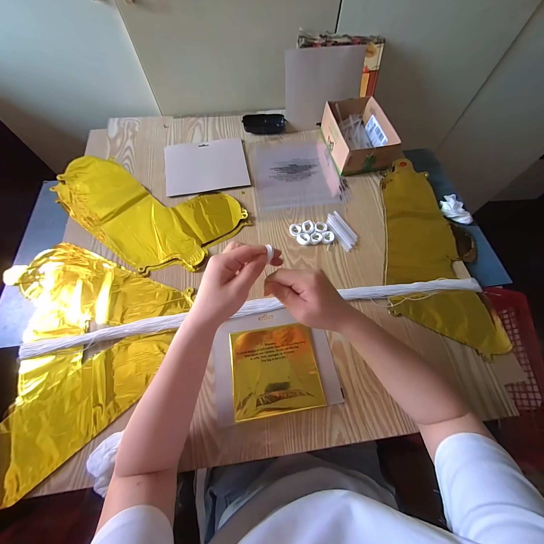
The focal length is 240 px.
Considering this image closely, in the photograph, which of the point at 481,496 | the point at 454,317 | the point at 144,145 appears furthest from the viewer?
the point at 144,145

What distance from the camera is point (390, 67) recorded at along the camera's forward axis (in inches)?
26.36

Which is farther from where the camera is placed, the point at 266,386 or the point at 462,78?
the point at 462,78

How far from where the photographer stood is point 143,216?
522 millimetres

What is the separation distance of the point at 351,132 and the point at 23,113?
3.203ft

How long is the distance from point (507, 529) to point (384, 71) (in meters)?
0.926

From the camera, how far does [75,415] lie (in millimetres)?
362

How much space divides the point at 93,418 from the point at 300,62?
820mm

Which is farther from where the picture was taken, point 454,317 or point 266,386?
point 454,317

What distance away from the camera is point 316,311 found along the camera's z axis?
0.261 metres

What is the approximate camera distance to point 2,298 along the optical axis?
1.499 ft

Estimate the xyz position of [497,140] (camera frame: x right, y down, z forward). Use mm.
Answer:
(1153, -673, 1214)

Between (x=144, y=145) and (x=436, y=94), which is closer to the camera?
(x=144, y=145)

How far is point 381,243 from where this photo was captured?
0.495 m

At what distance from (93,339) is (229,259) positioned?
0.311 meters

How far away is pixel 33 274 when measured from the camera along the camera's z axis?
18.56 inches

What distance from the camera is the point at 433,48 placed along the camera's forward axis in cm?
64.1

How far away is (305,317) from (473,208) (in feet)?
5.698

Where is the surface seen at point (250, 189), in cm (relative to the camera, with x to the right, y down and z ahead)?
(-5.0, -19.5, 55.9)

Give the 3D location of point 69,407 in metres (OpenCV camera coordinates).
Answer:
(-0.313, 0.209, 0.366)

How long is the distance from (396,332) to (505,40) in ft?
2.697

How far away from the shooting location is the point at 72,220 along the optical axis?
1.713ft

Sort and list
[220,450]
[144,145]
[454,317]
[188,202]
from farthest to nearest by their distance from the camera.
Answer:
1. [144,145]
2. [188,202]
3. [454,317]
4. [220,450]
